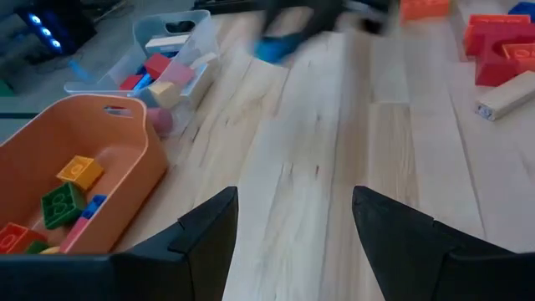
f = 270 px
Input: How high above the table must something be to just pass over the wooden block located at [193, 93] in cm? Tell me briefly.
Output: Its top is 3.0 cm up.
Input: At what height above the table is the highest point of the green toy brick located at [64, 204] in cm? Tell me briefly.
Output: Its top is 2.7 cm up.
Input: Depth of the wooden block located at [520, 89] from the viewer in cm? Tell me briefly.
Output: 27.6 cm.
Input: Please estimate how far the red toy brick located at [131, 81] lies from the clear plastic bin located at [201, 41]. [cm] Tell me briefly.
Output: I get 12.1 cm.
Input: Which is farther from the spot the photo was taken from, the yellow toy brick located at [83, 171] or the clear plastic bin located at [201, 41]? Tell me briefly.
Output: The clear plastic bin sits farther back.
